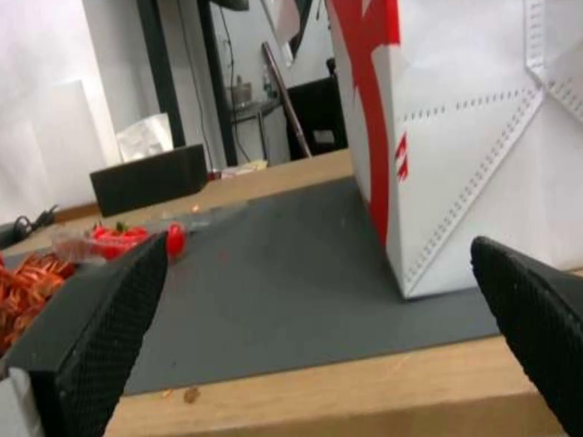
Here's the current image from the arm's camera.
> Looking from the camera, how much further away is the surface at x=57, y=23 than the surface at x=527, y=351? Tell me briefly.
by 730 millimetres
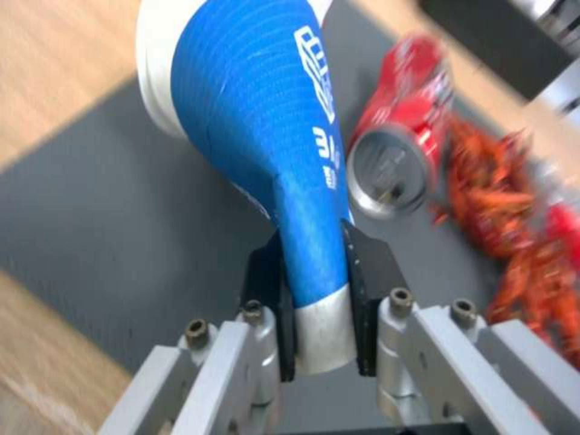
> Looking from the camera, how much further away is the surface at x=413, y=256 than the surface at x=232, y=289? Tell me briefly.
by 62 millimetres
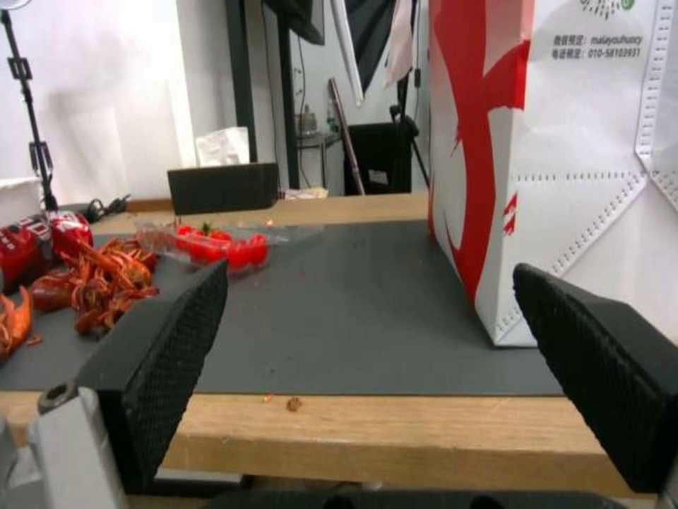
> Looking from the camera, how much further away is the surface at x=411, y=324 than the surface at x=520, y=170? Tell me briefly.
by 65 millimetres
